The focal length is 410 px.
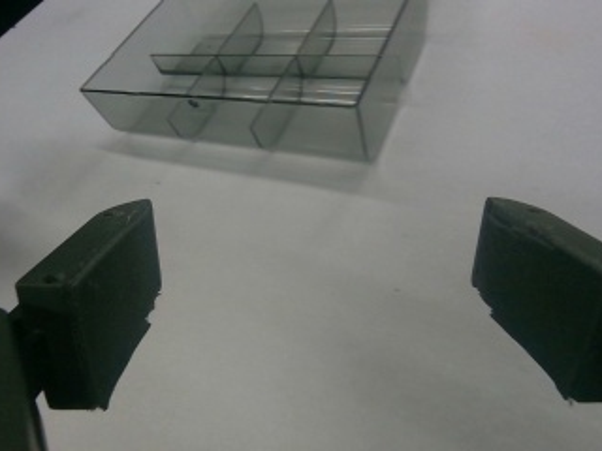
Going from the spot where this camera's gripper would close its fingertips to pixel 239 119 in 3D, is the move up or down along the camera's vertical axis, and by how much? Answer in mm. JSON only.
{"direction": "up", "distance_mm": 62}

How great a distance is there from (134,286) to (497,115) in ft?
0.647

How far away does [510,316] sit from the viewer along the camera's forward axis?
0.289ft

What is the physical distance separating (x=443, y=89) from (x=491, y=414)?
0.549ft

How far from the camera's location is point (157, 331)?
7.40 inches

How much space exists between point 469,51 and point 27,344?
0.849 ft

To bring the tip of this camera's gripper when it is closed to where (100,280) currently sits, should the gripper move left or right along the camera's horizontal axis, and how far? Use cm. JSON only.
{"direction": "left", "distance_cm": 4.0}

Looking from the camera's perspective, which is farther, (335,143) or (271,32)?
(271,32)

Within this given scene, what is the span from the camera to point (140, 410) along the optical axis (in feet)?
0.553

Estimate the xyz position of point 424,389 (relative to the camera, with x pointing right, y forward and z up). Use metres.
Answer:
(0.044, 0.148, -0.059)

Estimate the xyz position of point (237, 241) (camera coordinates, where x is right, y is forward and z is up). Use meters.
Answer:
(-0.032, 0.206, -0.008)

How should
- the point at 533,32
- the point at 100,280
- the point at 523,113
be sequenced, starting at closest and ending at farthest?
the point at 100,280, the point at 523,113, the point at 533,32

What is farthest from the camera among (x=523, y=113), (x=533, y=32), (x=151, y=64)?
(x=151, y=64)

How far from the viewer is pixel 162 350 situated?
0.597 feet

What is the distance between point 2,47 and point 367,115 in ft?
1.563

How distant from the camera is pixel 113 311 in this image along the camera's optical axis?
7.4cm

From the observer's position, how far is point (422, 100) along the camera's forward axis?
229mm

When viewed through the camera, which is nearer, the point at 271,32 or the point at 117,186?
the point at 117,186

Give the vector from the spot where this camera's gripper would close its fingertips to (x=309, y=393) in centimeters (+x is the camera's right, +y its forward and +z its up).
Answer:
(-0.2, 4.4, -5.8)

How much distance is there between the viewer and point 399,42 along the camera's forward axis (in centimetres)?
20.7

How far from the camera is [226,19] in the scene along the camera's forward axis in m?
0.317

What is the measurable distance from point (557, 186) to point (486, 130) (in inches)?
1.77

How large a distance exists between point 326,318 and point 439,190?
0.080 m

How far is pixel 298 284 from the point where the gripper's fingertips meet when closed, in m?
0.074

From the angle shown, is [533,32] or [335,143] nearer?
[335,143]

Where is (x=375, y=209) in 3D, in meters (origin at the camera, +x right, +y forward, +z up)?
(0.035, 0.196, 0.008)

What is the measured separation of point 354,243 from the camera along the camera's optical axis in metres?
0.189
